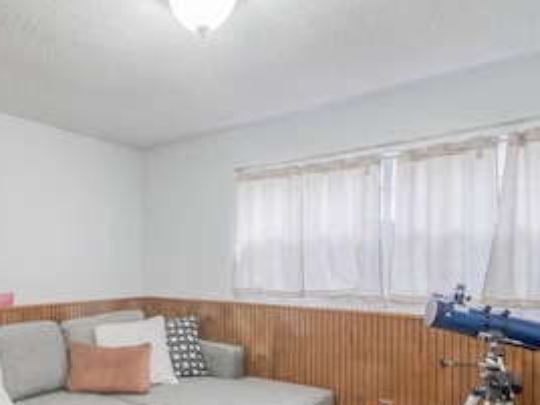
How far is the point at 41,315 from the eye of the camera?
9.55ft

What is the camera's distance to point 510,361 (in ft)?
8.61

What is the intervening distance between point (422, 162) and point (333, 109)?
69 centimetres

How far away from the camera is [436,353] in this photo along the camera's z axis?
9.03 feet

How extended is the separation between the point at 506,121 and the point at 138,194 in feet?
9.07

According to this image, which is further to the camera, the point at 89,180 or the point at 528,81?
the point at 89,180

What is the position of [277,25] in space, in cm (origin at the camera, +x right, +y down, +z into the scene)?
(-2, -76, 223)

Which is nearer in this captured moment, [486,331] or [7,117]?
[486,331]

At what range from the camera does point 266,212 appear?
11.2 feet

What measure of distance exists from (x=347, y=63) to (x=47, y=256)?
2.39 m

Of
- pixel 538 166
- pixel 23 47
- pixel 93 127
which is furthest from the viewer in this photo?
pixel 93 127

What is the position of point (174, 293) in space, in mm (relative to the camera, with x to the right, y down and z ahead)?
(-871, 813, 3766)

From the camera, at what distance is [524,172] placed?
2.76 metres

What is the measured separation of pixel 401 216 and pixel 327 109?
0.89m

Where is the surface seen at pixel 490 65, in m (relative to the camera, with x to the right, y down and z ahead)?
(1.10, -0.67, 2.92)

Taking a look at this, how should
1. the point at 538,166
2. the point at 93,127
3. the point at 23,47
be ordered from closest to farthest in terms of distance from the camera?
the point at 23,47 → the point at 538,166 → the point at 93,127

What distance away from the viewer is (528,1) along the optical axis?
7.46 feet

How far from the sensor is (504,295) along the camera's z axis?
2686 mm

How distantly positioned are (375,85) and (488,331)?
1.55m

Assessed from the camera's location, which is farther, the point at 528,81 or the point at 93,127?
the point at 93,127

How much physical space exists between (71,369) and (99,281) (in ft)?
3.53

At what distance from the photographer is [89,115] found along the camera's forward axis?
316 cm

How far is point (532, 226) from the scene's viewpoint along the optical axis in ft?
8.87
